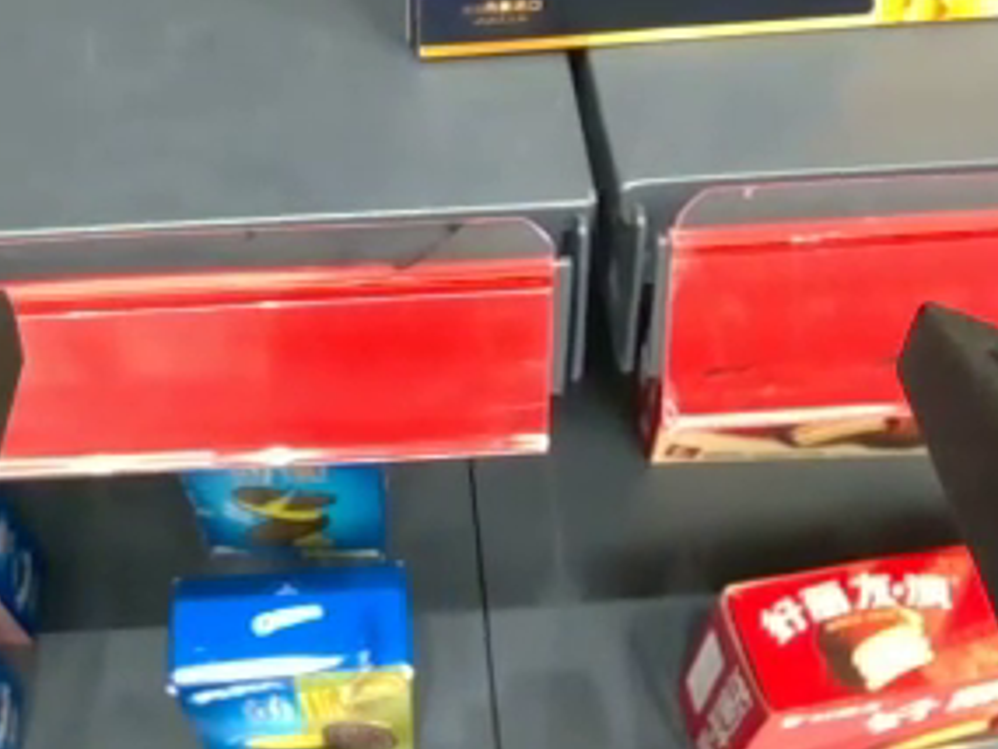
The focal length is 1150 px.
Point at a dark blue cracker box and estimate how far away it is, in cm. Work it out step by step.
Location: (288, 638)
Edges: (169, 674), (410, 664)
Size in pixels = √((410 - 169)² + (674 - 664)²) = 241 px
Physical size ≈ 9.5 cm
Depth = focal length · physical size / size in pixels = 1150 · 9.5 / 241 = 45.3 cm
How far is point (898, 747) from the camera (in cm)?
50.6
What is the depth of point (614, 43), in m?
0.22
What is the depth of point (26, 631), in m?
0.57
